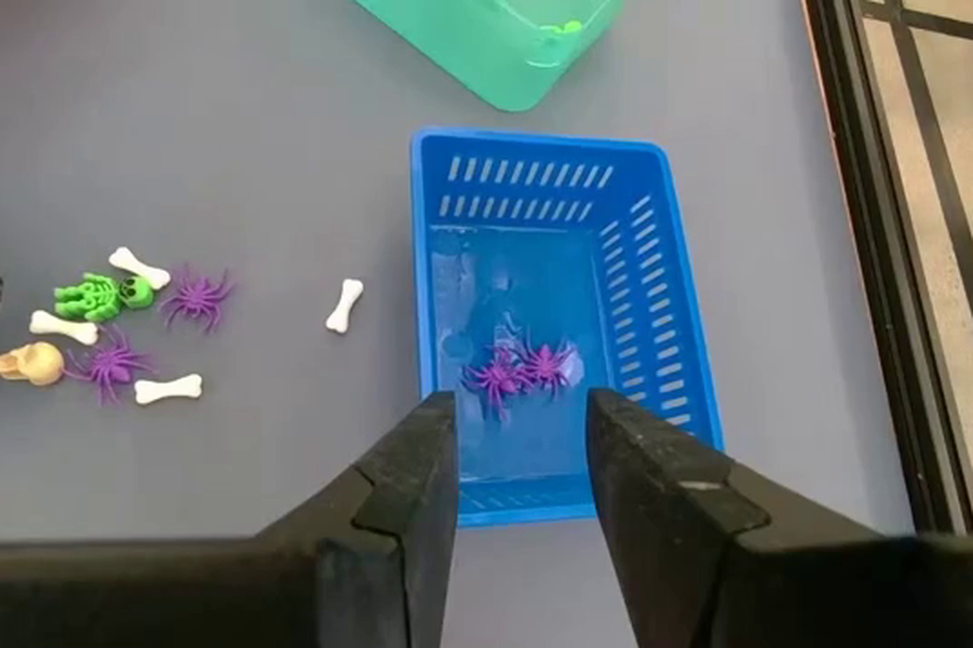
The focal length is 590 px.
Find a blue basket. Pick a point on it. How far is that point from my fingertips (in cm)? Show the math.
Where the fingertips would meet: at (519, 425), depth: about 10.9 cm
Blue basket: at (547, 227), depth: about 29.7 cm
Forward = object depth - fingertip depth = 29.7 - 10.9 = 18.8 cm
Right of the fingertips: about 3.2 cm
Down from the fingertips: about -6.7 cm
Total distance = sqrt(forward^2 + right^2 + down^2) = sqrt(18.8^2 + 3.2^2 + (-6.7)^2) = 20.2 cm
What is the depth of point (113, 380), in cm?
23.6
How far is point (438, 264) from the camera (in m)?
0.28
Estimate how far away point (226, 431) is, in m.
0.24
